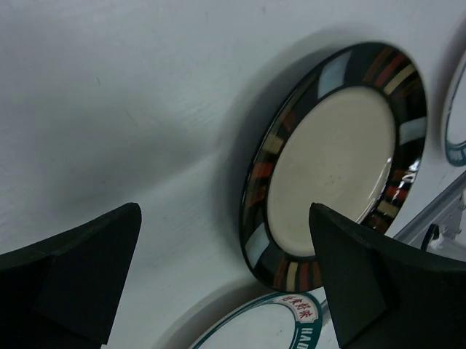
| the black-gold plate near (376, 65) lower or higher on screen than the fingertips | Higher |
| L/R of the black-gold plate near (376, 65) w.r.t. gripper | Right |
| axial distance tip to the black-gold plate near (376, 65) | 5 in |
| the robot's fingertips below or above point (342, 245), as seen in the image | Above |
